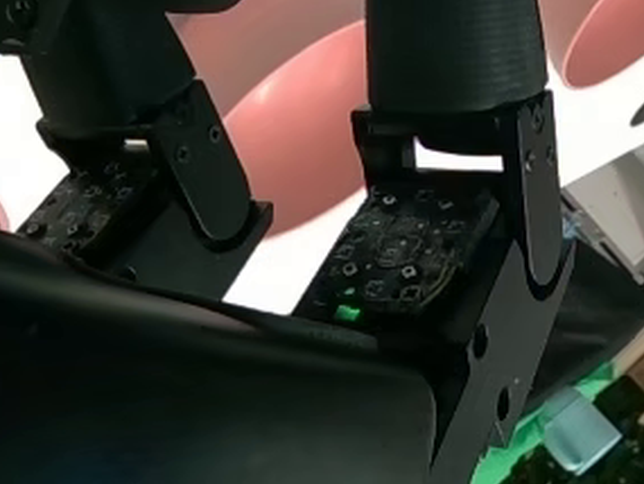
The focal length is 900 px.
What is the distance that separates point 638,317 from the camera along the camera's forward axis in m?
1.19

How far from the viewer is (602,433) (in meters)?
1.13

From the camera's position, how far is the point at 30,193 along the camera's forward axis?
0.34 m

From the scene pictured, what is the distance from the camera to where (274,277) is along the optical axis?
1.819 feet

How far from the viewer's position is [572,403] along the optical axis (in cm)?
115.1

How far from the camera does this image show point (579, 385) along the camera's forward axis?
46.17 inches
